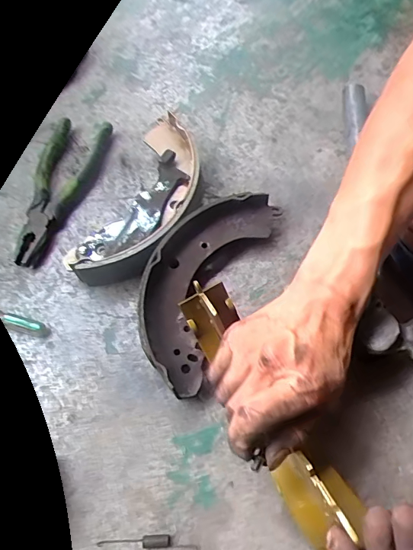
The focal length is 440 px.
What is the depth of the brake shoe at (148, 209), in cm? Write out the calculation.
Opposite edges: (188, 133), (87, 285)
True size across the line of sight ~ 19.1 cm
Size in pixels = sqrt((188 - 87)**2 + (285 - 133)**2) = 182 px
Distance = focal length * true size / size in pixels = 440 * 19.1 / 182 = 46.2 cm
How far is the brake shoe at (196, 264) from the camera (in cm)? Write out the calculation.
Opposite edges: (266, 193), (174, 395)
True size across the line of sight ~ 21.2 cm
Size in pixels = sqrt((266 - 174)**2 + (395 - 193)**2) = 222 px
Distance = focal length * true size / size in pixels = 440 * 21.2 / 222 = 42.0 cm
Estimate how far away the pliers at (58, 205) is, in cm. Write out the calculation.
Opposite edges: (71, 122), (16, 265)
True size across the line of sight ~ 17.1 cm
Size in pixels = sqrt((71 - 16)**2 + (265 - 122)**2) = 153 px
Distance = focal length * true size / size in pixels = 440 * 17.1 / 153 = 49.2 cm
